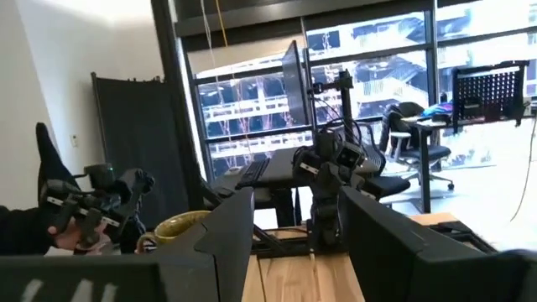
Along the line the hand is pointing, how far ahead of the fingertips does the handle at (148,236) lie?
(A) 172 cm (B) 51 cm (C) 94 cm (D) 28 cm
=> (D)
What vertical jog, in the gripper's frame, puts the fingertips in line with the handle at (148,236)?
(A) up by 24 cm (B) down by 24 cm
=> (B)
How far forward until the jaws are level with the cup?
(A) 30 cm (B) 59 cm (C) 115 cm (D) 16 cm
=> (A)
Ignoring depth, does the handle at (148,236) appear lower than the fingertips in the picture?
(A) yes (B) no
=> (A)
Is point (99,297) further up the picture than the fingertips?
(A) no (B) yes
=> (A)
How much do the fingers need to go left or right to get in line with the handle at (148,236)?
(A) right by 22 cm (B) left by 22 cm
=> (B)
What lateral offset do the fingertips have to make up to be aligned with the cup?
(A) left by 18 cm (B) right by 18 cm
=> (A)
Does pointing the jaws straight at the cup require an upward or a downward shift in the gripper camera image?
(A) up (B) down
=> (B)
